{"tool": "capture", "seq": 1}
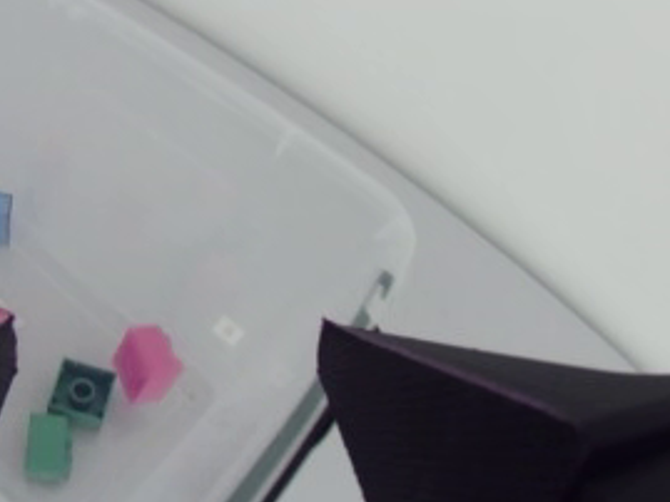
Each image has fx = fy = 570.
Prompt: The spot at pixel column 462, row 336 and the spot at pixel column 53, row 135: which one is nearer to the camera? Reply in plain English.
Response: That's the spot at pixel column 53, row 135.

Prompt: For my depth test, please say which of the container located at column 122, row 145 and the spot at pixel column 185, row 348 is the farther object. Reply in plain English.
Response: The spot at pixel column 185, row 348 is the farther one.

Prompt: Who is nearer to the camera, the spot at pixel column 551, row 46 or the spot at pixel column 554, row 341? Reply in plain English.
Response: The spot at pixel column 551, row 46 is the nearer one.

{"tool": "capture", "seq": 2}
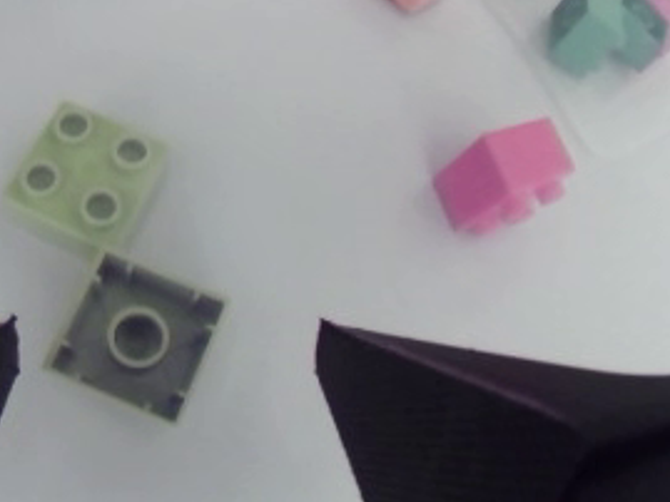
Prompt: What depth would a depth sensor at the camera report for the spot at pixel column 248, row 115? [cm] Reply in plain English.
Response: 16.6 cm from the camera.

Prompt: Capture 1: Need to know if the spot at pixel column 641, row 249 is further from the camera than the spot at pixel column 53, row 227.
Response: Yes.

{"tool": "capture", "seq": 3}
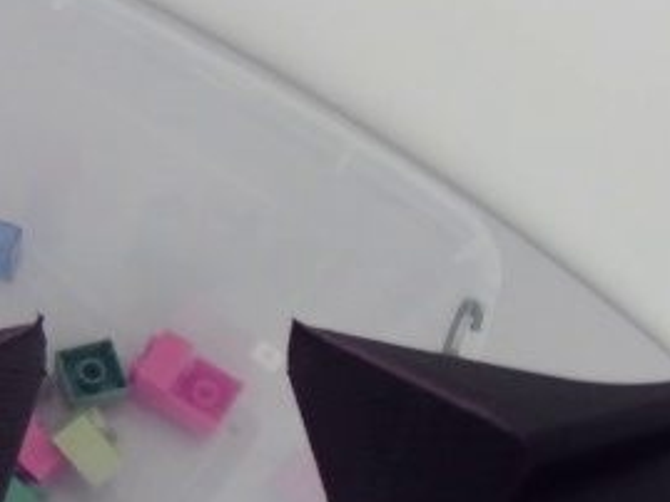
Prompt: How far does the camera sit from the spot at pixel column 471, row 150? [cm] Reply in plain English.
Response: It's roughly 51.6 cm from the lens.

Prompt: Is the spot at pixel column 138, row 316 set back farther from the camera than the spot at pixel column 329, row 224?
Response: No.

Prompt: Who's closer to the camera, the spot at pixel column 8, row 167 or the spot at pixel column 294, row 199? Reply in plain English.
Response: That's the spot at pixel column 8, row 167.

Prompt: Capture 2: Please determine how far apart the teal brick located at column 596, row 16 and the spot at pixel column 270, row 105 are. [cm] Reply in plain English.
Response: I get 14.0 cm.

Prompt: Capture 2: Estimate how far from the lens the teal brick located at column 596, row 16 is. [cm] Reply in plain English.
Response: It's roughly 19.7 cm from the lens.

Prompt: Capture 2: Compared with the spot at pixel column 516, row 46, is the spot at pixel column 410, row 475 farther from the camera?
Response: No.

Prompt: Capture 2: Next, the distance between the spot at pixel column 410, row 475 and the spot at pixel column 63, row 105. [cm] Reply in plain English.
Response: That's roughly 11.4 cm.

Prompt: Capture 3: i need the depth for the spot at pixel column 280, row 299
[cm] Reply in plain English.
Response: About 37.4 cm.

